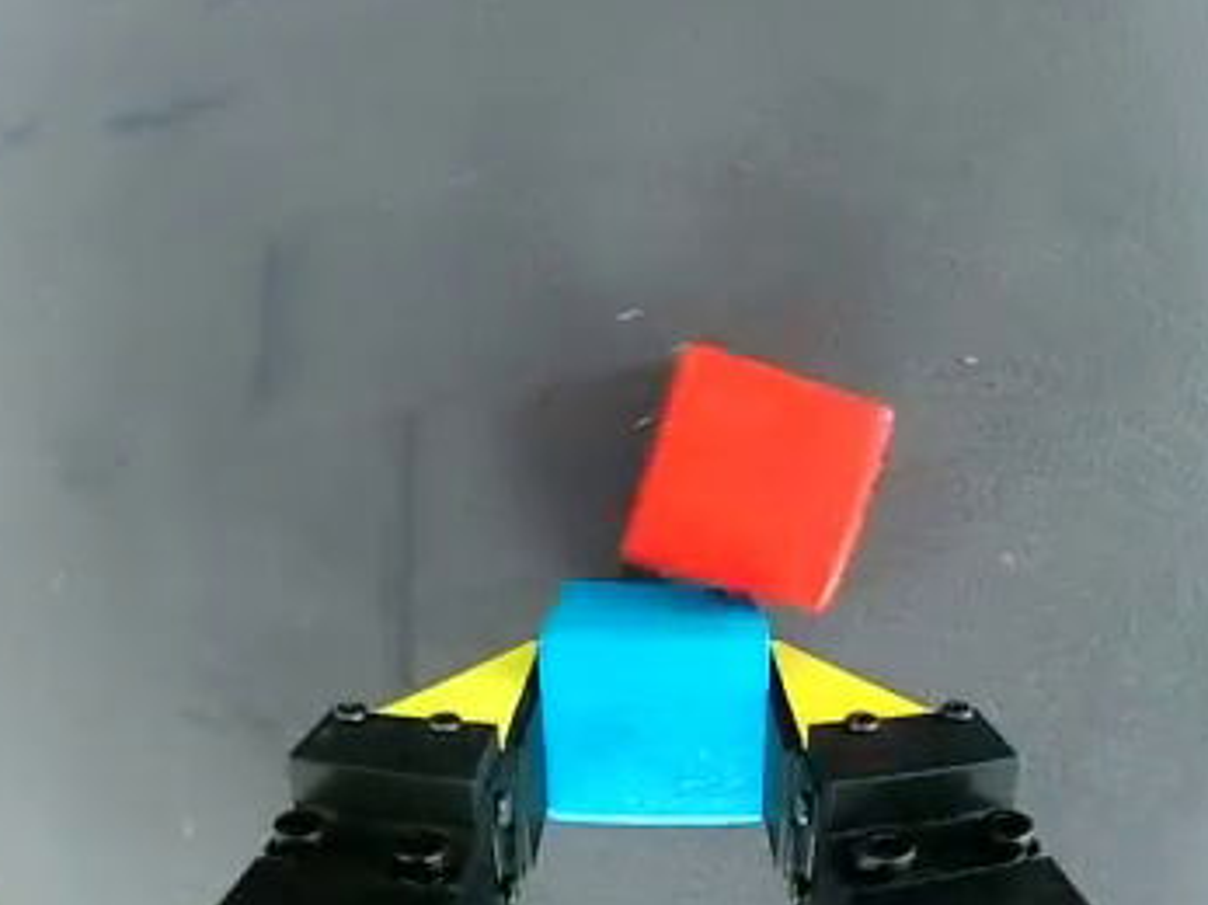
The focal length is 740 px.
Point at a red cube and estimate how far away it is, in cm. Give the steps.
Location: (764, 471)
Edges: (724, 586), (792, 373)
Span in pixels = √((792 - 724)² + (586 - 373)²) = 224 px
Physical span ≈ 3.0 cm
Depth = focal length × physical span / span in pixels = 740 × 3.0 / 224 = 9.9 cm
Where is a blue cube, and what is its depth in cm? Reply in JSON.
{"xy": [652, 670], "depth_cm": 9.0}
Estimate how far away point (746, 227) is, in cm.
12.7
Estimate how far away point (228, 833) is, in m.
0.128
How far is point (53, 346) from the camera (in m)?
0.128
